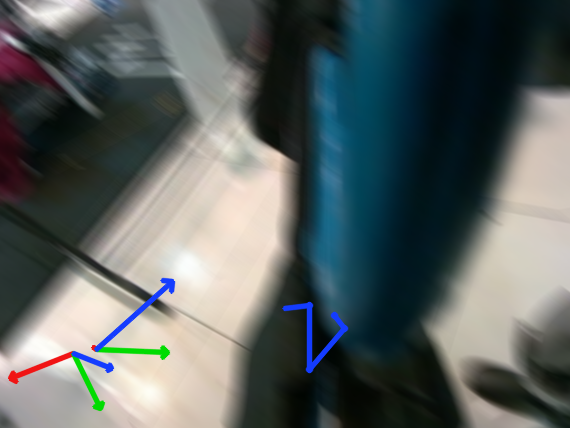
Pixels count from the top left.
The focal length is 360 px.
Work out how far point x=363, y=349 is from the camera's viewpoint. 0.076 m.
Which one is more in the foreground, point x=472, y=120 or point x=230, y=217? Point x=472, y=120.
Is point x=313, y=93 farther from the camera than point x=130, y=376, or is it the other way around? Point x=130, y=376.
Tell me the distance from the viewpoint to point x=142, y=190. 1.372 m.
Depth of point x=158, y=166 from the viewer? 1.429 m.
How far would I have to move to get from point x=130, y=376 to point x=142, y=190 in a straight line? 0.693 m.
